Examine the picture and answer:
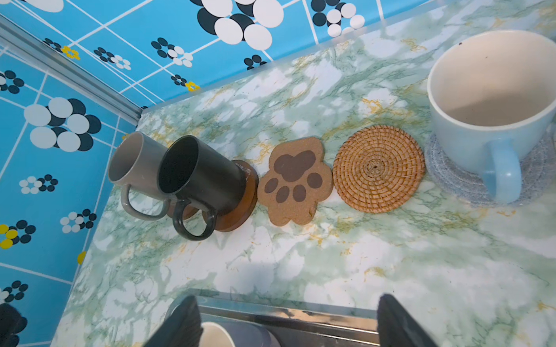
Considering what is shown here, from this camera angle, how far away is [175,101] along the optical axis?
0.67 meters

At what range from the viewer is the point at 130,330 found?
446 millimetres

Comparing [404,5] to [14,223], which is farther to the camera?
[14,223]

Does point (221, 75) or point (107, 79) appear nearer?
point (221, 75)

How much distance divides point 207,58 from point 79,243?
52.4cm

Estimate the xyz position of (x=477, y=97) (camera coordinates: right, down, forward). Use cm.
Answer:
(18.7, -6.7, 23.8)

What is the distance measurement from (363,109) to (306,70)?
0.14m

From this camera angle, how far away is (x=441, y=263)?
25.3cm

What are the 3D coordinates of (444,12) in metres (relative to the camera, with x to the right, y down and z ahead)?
(0.231, -0.210, 0.348)

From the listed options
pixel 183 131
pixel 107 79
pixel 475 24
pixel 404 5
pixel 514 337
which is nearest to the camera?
pixel 514 337

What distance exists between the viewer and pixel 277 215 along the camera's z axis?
1.203 feet

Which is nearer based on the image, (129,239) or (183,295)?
(183,295)

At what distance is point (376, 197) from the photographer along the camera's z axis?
0.995ft

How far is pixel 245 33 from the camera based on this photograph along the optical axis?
0.50 meters

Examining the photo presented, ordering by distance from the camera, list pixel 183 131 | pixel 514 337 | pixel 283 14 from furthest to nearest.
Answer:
pixel 183 131 → pixel 283 14 → pixel 514 337

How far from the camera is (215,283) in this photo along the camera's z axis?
390mm

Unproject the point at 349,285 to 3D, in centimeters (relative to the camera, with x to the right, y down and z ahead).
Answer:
(7.8, 11.3, 29.1)

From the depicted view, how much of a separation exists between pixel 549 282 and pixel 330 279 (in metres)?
0.19

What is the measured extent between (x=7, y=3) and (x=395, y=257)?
0.80 metres

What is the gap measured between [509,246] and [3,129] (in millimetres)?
857

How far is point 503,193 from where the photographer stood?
0.18m

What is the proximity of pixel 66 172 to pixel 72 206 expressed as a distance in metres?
0.08

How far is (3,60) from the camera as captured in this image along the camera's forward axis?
0.57m
